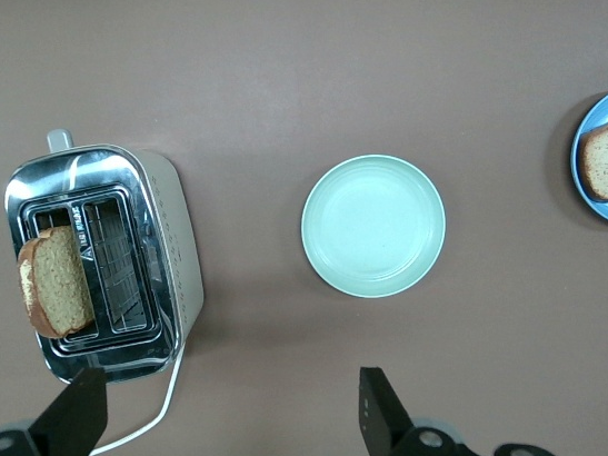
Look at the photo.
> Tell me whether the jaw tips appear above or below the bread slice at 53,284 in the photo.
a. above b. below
b
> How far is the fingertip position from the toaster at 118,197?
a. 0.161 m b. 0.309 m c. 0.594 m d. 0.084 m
b
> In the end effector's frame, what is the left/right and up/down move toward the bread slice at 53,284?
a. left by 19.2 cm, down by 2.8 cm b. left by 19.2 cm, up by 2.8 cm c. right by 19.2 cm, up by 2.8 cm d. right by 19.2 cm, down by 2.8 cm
a
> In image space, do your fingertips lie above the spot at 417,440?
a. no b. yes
b
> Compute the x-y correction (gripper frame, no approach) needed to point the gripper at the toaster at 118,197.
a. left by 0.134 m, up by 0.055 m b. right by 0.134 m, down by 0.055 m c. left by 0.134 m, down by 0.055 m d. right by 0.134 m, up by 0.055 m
a
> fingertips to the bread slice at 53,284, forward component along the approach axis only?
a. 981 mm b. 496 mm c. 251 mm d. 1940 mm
c
